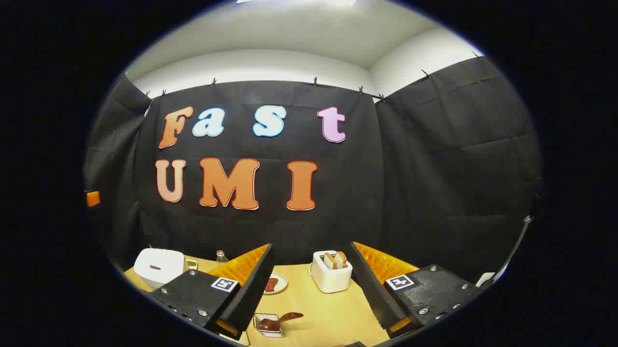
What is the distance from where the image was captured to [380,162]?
996mm

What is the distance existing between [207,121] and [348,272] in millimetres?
1153

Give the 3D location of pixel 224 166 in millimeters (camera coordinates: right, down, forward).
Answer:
(-484, -68, 762)

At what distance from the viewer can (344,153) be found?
3.115 feet

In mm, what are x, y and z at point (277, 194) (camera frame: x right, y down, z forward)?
(-185, 113, 826)

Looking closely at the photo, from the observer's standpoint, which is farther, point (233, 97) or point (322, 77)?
point (322, 77)

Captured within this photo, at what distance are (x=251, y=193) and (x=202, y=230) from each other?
0.426 m

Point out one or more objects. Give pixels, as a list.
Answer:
- small clear holder (268, 324)

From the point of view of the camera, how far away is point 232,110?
0.791 metres

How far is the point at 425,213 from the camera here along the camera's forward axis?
2.077ft

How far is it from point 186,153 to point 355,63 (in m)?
2.066

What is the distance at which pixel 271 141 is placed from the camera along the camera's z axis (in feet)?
2.747

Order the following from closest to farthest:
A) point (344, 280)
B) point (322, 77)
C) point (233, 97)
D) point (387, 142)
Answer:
point (344, 280)
point (233, 97)
point (387, 142)
point (322, 77)

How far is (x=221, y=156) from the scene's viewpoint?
76.4 cm

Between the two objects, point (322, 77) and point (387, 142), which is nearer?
point (387, 142)

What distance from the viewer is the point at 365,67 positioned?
1.422 metres

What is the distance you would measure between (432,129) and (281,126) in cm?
89.8

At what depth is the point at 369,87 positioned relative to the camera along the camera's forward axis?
1394 millimetres
